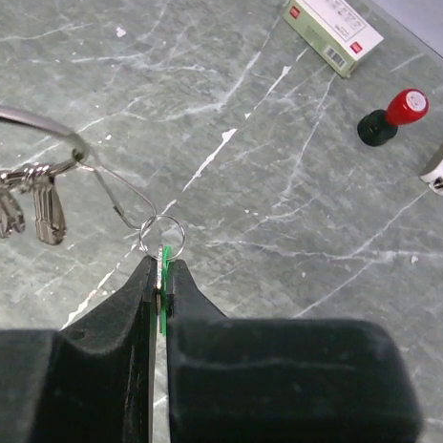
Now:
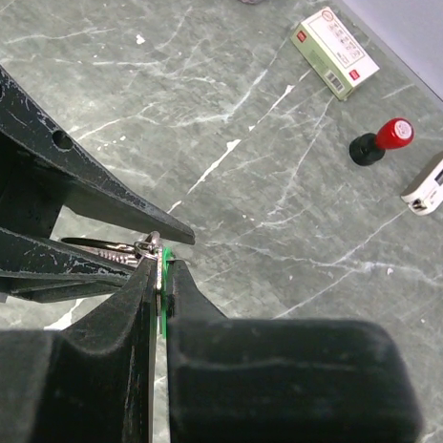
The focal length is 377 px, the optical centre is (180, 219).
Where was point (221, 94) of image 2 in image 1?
[211, 82]
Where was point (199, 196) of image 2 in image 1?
[195, 193]
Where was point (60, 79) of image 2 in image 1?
[38, 81]
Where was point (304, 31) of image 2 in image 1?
[297, 7]
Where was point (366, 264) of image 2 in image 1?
[387, 254]
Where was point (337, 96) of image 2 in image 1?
[339, 74]
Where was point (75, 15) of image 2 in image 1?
[50, 13]
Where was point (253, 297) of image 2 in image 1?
[263, 299]
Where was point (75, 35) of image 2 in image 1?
[51, 34]
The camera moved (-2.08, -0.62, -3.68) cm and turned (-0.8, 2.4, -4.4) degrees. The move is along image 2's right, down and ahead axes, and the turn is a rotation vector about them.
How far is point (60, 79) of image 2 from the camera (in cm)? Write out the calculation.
In image 1: (38, 81)
Lens distortion: small
Without the rotation = (38, 81) rotated by (0.8, -2.4, 4.4) degrees = (30, 61)
Shift in x = 30 - 60 = -30 px
Pixels from centre = 30 - 180 = -150 px
Depth = (focal length * move right - pixels from centre * move ahead) / shift = (377 * (-2.08) - (-150) * (-3.68)) / (-30) = (-784.16 - 552) / (-30) = -1336.16 / (-30) = 44.5 cm
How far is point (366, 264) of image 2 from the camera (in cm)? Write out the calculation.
In image 1: (387, 254)
Lens distortion: small
Without the rotation = (387, 254) rotated by (0.8, -2.4, 4.4) degrees = (364, 263)
Shift in x = 364 - 366 = -2 px, too small to triangulate
Depth by eye ≈ 48.0 cm
